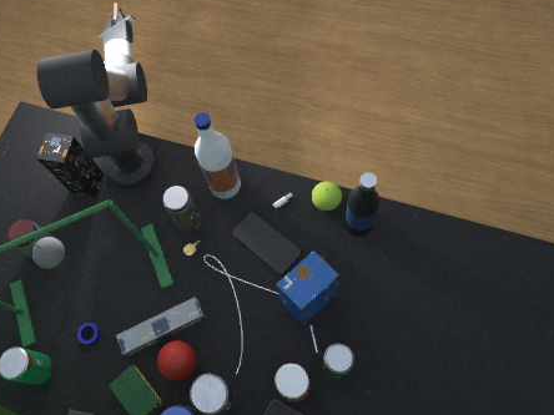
The real-world distance between the bottle at (216, 158) and the ball at (48, 252) is approximately 38.1 centimeters.
Of the phone at (266, 243) and the point at (283, 81), the more remote from the camera is the point at (283, 81).
Of the ball at (48, 252) and the point at (162, 313), the camera is farther from the point at (162, 313).
The distance between the lens and the jar at (181, 208) is 111.1 centimeters.
The bottle at (216, 158) is at a depth of 108.2 centimeters.
Seen from the camera, the point at (116, 57) lies at a depth of 122.8 centimeters.
The range from the camera to the point at (21, 376) is 101.5 centimeters.
The distance of the point at (283, 81) from the jar at (181, 208) is about 114.3 centimeters.
